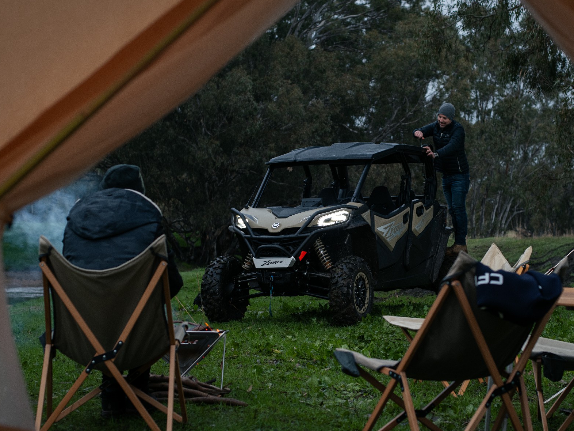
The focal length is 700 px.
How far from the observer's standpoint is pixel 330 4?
85.5ft

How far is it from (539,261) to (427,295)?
316cm

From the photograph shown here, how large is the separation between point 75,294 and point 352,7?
24.2m

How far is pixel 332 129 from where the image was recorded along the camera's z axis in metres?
24.7

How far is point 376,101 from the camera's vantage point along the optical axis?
25267 mm

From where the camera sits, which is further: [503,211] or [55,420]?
[503,211]

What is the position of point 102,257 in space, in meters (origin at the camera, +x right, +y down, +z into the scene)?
(-1.06, 0.24, 4.12)

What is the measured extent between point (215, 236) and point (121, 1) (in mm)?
20207

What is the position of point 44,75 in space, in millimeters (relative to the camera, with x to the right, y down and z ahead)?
(-859, -497, 2575)

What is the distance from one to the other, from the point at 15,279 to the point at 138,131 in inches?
209

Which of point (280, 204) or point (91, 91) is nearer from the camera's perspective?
point (91, 91)

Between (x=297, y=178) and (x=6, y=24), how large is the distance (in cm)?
2228

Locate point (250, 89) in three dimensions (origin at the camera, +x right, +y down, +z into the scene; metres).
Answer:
(-1.10, -3.81, 21.44)

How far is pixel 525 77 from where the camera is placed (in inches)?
509

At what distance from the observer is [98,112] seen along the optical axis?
2.61m

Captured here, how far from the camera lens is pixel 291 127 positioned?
22.6 m

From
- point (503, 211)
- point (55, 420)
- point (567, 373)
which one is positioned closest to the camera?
point (55, 420)

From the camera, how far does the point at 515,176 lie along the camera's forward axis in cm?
2938

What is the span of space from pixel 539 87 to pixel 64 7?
471 inches

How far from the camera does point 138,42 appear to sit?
267 cm

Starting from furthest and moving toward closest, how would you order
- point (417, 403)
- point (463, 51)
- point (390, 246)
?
point (463, 51), point (390, 246), point (417, 403)

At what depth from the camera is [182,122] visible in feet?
70.9

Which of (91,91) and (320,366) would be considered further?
(320,366)
